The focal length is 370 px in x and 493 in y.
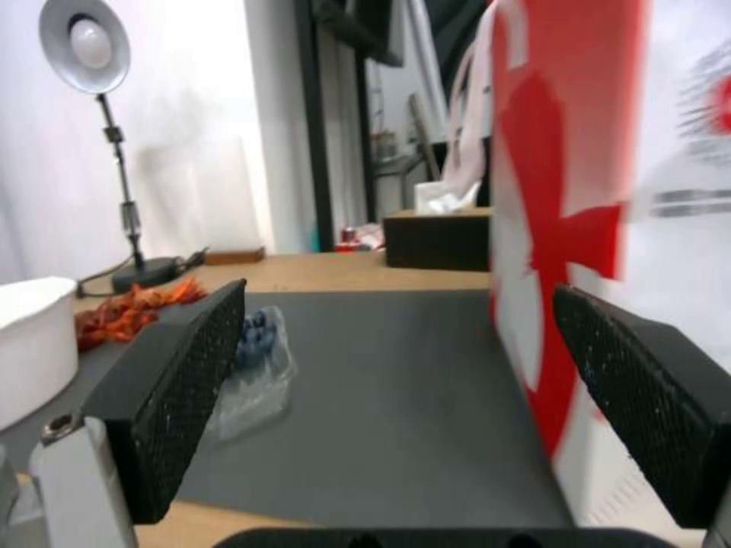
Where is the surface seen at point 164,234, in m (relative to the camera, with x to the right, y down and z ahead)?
(-0.572, -0.092, 1.039)

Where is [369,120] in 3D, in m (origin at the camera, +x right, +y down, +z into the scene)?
(0.008, -0.455, 1.432)

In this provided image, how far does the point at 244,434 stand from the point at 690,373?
35.7 cm

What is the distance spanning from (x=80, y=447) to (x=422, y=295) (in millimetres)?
569

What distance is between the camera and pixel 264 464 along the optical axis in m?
0.324

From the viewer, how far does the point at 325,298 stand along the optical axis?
2.126 feet

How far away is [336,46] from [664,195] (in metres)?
1.164

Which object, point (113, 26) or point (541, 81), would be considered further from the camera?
point (113, 26)

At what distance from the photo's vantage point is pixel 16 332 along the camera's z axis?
401mm

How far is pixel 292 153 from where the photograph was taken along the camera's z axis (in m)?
1.045

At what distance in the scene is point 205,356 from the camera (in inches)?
3.71

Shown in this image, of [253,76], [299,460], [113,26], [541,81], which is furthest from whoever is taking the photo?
[253,76]

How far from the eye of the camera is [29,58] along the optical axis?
100.4cm

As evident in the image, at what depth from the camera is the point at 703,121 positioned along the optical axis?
0.170 metres

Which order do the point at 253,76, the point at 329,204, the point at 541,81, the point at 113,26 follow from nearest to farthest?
the point at 541,81 < the point at 113,26 < the point at 253,76 < the point at 329,204

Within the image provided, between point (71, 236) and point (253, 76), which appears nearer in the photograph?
point (253, 76)

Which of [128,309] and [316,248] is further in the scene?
[316,248]

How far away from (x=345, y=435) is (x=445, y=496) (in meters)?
0.105

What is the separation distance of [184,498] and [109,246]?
3.388 feet

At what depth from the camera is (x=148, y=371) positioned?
0.078 meters

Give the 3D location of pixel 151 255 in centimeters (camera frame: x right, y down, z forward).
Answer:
(-62.6, -4.8, 106.8)

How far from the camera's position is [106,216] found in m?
1.074

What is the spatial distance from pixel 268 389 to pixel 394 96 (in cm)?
253.3
